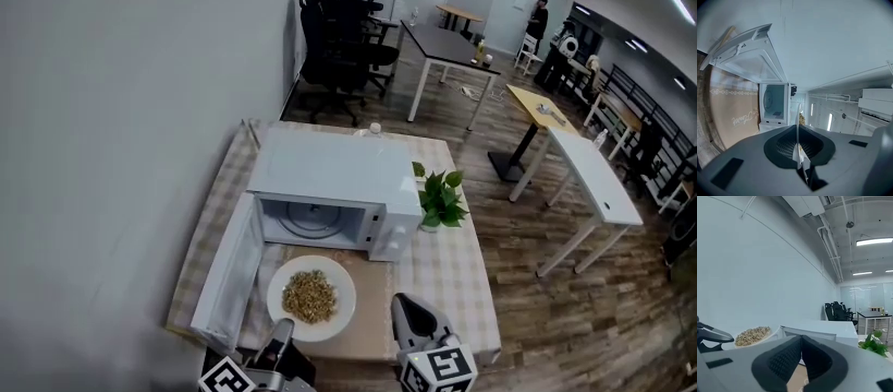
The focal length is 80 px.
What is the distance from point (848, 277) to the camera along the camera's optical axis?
193.37 inches

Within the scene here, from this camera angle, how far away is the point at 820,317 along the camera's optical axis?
6.893 ft

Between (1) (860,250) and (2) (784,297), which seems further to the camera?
(1) (860,250)

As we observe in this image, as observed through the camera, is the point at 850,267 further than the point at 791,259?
Yes

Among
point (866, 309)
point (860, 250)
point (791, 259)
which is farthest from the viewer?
point (866, 309)

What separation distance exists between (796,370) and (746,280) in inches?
30.85

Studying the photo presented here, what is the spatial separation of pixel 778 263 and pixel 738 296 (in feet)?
2.106

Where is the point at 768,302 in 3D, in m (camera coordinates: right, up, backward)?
(-0.287, -0.088, -0.831)

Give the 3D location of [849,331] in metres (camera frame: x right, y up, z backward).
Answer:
(0.262, -0.183, -0.308)

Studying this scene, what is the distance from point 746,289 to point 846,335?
0.783 meters

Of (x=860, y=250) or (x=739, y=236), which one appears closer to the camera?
(x=739, y=236)

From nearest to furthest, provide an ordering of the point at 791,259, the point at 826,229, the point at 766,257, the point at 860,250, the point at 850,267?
the point at 766,257 < the point at 791,259 < the point at 826,229 < the point at 860,250 < the point at 850,267

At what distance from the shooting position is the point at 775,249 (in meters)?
0.963

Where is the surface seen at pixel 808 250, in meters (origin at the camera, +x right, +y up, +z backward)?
(0.312, 1.094, -1.834)

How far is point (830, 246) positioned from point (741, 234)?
2287 mm

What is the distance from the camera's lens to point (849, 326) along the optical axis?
0.386 metres

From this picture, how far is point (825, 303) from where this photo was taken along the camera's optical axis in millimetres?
2250

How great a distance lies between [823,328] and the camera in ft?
1.310

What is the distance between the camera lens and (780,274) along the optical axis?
40.37 inches

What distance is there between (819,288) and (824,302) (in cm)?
65.7

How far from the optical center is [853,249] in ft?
9.737

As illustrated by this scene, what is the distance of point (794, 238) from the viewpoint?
54.59 inches

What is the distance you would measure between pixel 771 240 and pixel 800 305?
3.541 feet
